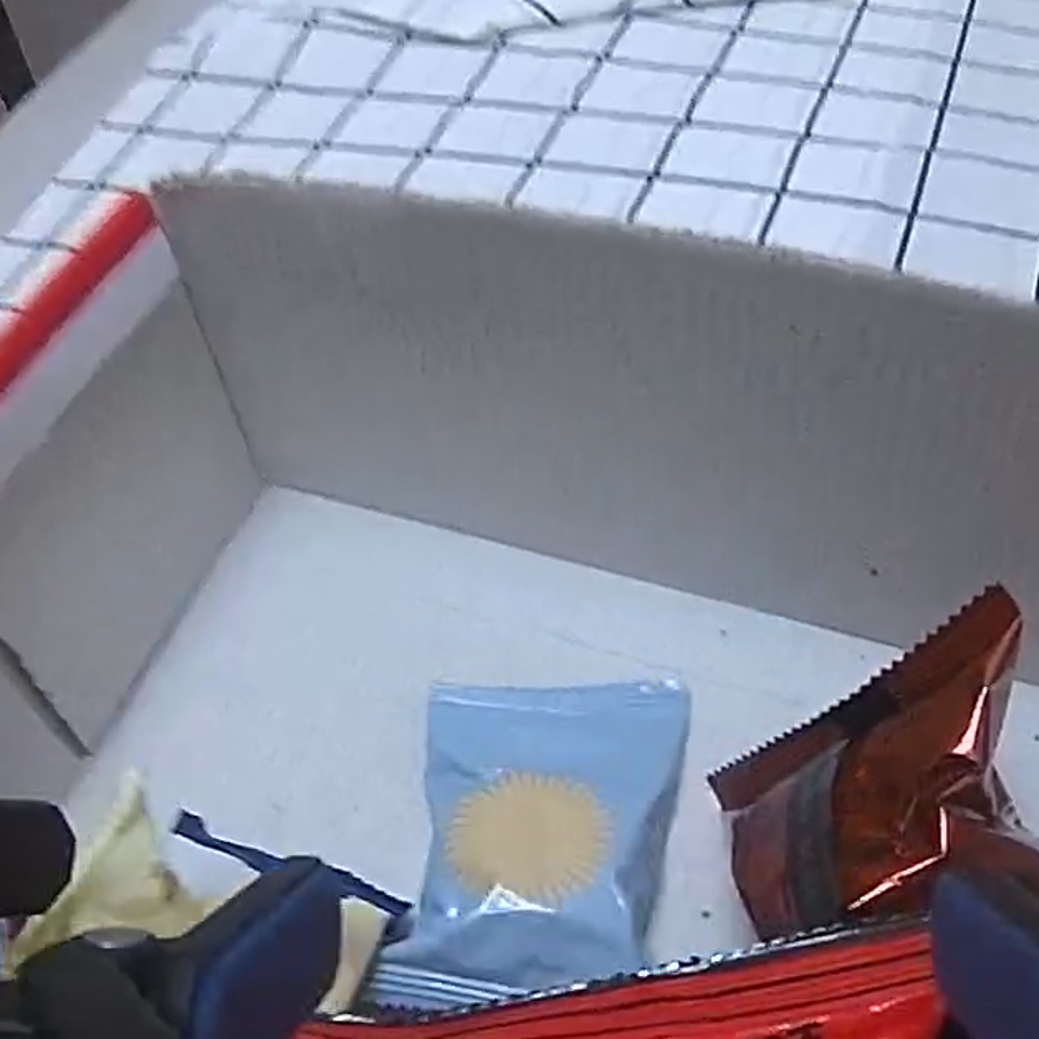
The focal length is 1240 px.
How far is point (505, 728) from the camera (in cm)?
28.3
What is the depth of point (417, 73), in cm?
48.4
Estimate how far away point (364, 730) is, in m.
0.298
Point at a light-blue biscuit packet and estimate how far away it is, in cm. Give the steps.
Pixel: (551, 791)
Endpoints: (432, 824), (661, 869)
Span in pixels = sqrt((661 - 432)**2 + (869 - 824)**2) = 233 px
True span ~ 5.1 cm
Distance from the camera = focal length * true span / span in pixels = 1240 * 5.1 / 233 = 27.1 cm
